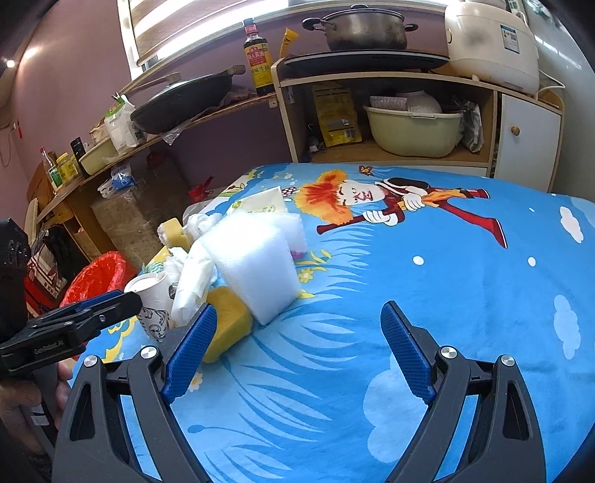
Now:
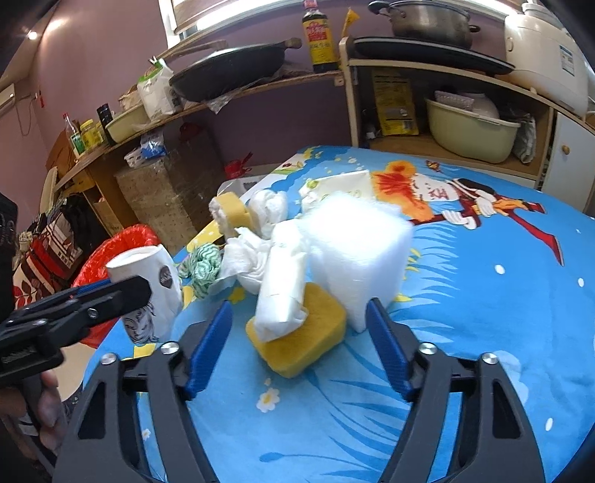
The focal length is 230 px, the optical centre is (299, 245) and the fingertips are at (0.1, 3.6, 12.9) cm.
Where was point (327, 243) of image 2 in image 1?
[213, 252]
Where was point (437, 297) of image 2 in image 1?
[342, 292]
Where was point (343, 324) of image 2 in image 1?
[247, 319]
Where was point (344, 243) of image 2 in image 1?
[227, 250]
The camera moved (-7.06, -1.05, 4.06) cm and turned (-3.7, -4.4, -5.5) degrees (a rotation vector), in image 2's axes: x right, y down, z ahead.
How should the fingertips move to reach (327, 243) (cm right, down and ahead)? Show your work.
In image 1: (213, 252)
Lens distortion: small
Corrected for the turn = (213, 252) rotated by (3.7, 4.4, 5.5) degrees = (233, 230)
Disparity in x = 233 - 327 = -94 px
Pixels from centre = 233 - 299 = -66 px
Depth = (focal length × move right - pixels from centre × move ahead) / disparity = (230 × (-7.06) - (-66) × 4.06) / (-94) = (-1623.8 - (-267.96)) / (-94) = -1355.84 / (-94) = 14.4 cm
Right of the camera = (x - centre x) × depth / focal length = (327 - 299) × 14.4 / 230 = 1.8 cm
Down from the camera = (y - centre y) × depth / focal length = (243 - 245) × 14.4 / 230 = -0.1 cm
From the fingertips = (right, down, depth) - fingertips = (1.8, -0.1, 14.4) - (0.1, 3.6, 12.9) = (1.7, -3.7, 1.5) cm
Would closing now pinch that exact spot? no
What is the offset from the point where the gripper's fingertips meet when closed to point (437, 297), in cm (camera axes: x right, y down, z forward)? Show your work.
In image 1: (342, 292)
Lens distortion: too large to triangulate
Depth by eye ≈ 17.8 cm
Right of the camera ≈ 12.5 cm
Down from the camera ≈ 4.7 cm
From the fingertips = (right, down, depth) - fingertips = (12.5, 4.7, 17.8) - (0.1, 3.6, 12.9) = (12.4, 1.1, 4.9) cm
Would closing now pinch that exact spot? no
